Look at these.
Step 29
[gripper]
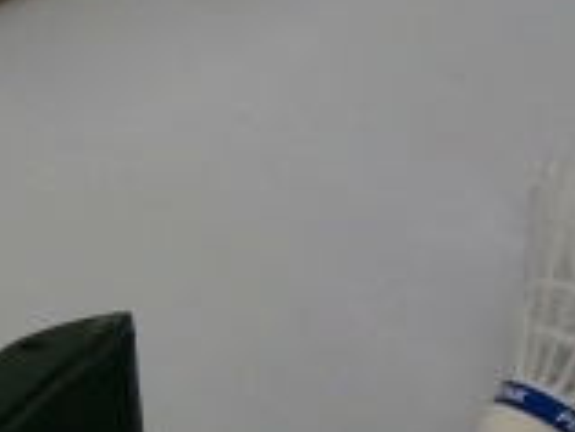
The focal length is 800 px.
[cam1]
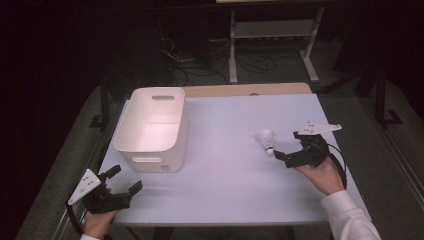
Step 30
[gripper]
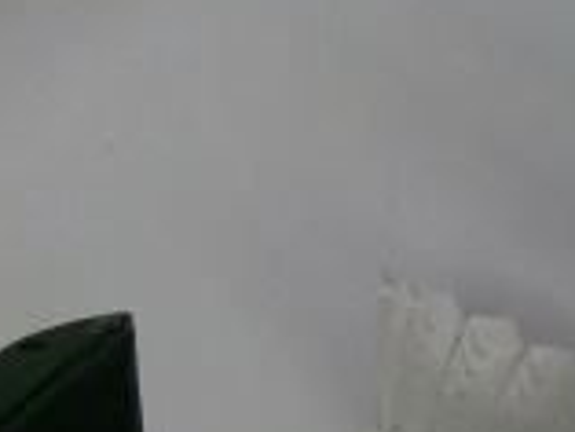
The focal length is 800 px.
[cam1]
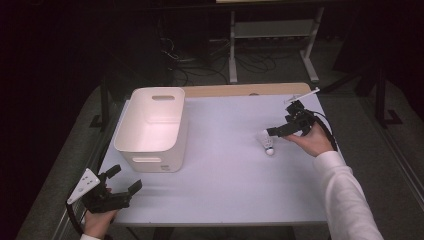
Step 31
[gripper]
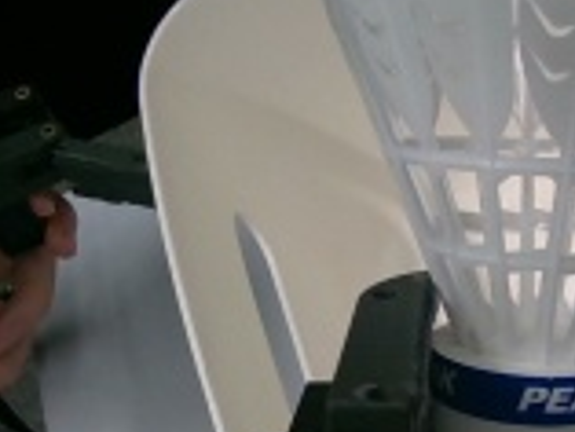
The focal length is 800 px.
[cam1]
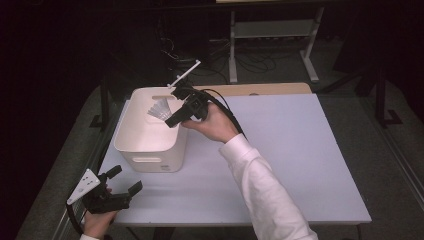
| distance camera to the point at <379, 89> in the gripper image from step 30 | 24.1 centimetres |
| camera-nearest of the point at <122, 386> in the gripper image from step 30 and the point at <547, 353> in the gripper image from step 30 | the point at <122, 386> in the gripper image from step 30 |
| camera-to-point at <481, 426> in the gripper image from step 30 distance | 14.2 centimetres |
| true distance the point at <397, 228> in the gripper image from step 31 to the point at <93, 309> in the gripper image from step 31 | 15.1 centimetres |
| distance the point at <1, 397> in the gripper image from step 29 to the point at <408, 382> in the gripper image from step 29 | 14.1 centimetres |
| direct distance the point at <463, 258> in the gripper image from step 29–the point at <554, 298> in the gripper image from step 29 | 5.2 centimetres |
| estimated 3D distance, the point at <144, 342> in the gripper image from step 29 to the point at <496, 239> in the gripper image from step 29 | 10.4 centimetres |
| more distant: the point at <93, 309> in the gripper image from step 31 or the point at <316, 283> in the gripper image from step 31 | the point at <93, 309> in the gripper image from step 31 |
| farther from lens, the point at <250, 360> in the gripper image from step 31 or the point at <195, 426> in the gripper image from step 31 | the point at <195, 426> in the gripper image from step 31 |
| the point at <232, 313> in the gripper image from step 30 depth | 22.0 centimetres |
